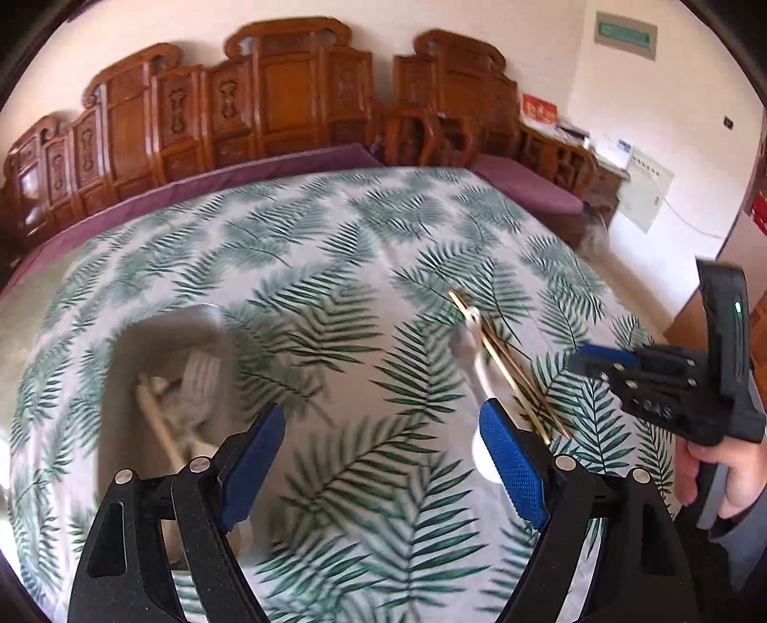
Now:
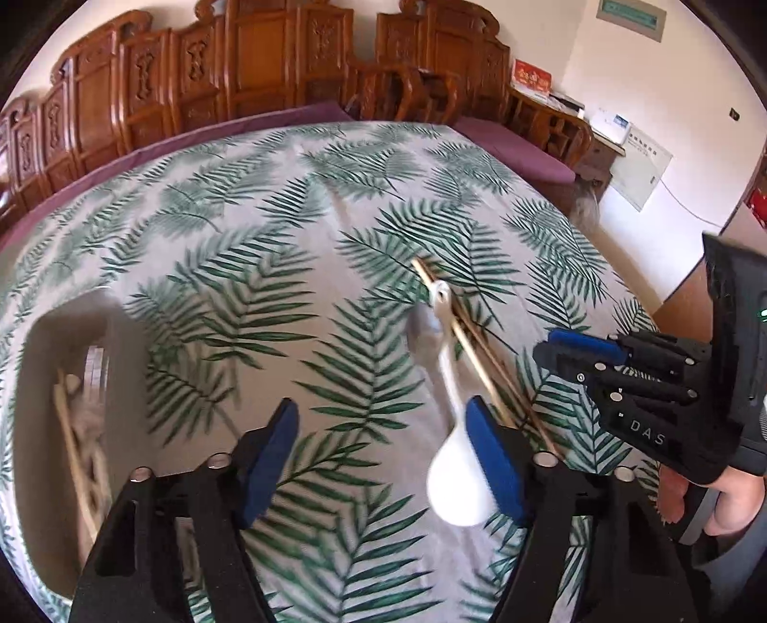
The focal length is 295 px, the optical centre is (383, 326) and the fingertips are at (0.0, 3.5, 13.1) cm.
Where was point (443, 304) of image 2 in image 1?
[475, 325]
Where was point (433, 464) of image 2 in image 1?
[474, 439]
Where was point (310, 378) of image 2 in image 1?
[382, 378]
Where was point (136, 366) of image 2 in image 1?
[231, 370]
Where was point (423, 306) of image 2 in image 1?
[461, 326]
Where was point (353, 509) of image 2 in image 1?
[419, 470]
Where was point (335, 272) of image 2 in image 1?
[391, 302]
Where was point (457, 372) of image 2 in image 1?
[488, 374]
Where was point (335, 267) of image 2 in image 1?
[391, 297]
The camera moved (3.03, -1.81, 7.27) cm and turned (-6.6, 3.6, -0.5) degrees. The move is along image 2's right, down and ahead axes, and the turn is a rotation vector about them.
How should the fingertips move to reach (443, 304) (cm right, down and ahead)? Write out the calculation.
Match in image 1: (475, 325)
Lens distortion: too large to triangulate
Depth ≈ 22.3 cm
Right of the camera = (x − centre x) × depth ÷ focal length = (443 − 383) × 22.3 ÷ 295 = 4.5 cm
Down from the camera = (y − centre y) × depth ÷ focal length = (304 − 326) × 22.3 ÷ 295 = -1.7 cm
Offset = (right, down, depth) − fingertips = (4.5, -1.7, 22.3) − (0.0, 3.5, 13.1) = (4.5, -5.2, 9.2) cm
Is that point where the fingertips would close? no
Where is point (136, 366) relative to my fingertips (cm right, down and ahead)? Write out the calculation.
Match in image 1: (231, 370)
Lens distortion: too large to triangulate
Depth ≈ 14.8 cm
Right of the camera ≈ -16.9 cm
Down from the camera ≈ 2.7 cm
Offset = (right, down, depth) − fingertips = (-16.9, 2.7, 14.8) − (0.0, 3.5, 13.1) = (-16.9, -0.8, 1.7) cm
Is that point where the fingertips would close? no
